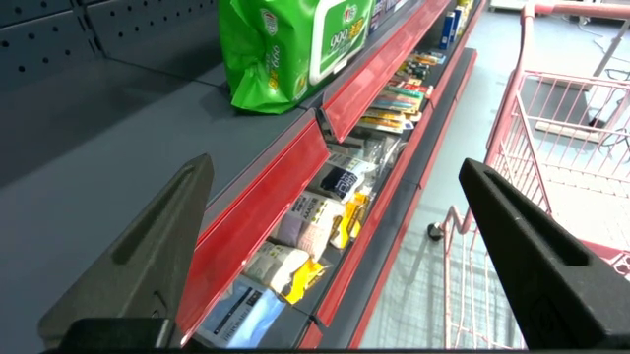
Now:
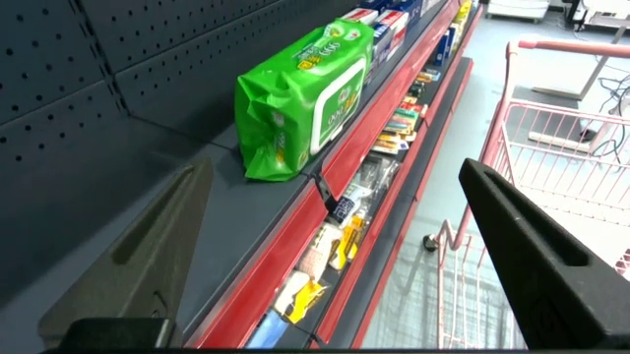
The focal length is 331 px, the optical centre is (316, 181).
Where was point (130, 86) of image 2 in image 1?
[105, 23]
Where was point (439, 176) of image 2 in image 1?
[444, 165]
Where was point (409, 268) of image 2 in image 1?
[414, 258]
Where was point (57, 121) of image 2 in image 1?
[14, 50]
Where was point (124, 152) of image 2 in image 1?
[94, 90]
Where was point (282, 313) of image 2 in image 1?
[278, 292]
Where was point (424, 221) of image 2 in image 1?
[429, 210]
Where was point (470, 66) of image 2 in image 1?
[473, 57]
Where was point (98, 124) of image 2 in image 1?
[67, 63]
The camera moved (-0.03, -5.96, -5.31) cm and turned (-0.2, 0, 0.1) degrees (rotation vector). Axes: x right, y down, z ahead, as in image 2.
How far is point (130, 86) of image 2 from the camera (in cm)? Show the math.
In image 1: (105, 23)
Lens distortion: small
Corrected for the turn = (105, 23) rotated by (0.2, 0, -0.1) degrees = (104, 22)
Parallax in y = 22 - 86 = -64 px
Pixels from centre = 22 - 181 = -159 px
Depth = (focal length × move down - pixels from centre × move ahead) / parallax = (331 × (-5.96) - (-159) × (-5.31)) / (-64) = (-1972.76 - 844.29) / (-64) = -2817.05 / (-64) = 44.0 cm
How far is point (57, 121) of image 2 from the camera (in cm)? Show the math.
In image 1: (14, 50)
Lens distortion: small
Corrected for the turn = (14, 50) rotated by (0.2, 0, -0.1) degrees = (13, 49)
Parallax in y = 49 - 121 = -72 px
Pixels from centre = 49 - 181 = -132 px
Depth = (focal length × move down - pixels from centre × move ahead) / parallax = (331 × (-5.96) - (-132) × (-5.31)) / (-72) = (-1972.76 - 700.92) / (-72) = -2673.68 / (-72) = 37.1 cm
